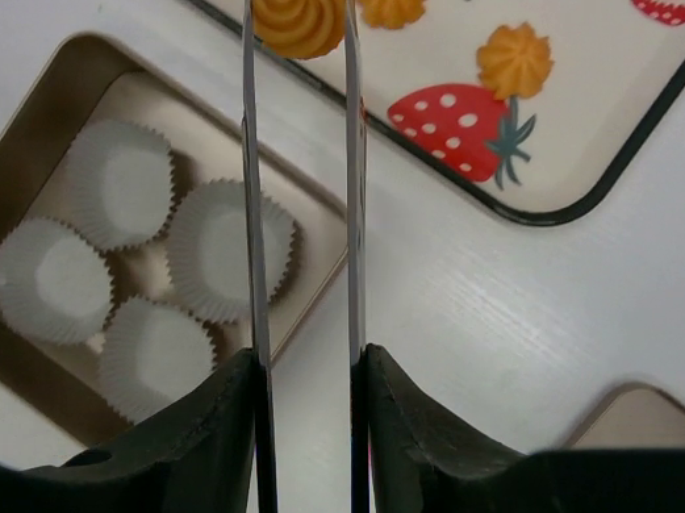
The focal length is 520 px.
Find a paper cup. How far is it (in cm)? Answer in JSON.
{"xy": [49, 283], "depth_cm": 32.1}
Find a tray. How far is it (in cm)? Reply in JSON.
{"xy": [625, 53], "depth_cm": 29.3}
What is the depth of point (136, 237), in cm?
29.7
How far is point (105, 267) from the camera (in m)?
0.32
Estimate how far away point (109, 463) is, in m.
0.07
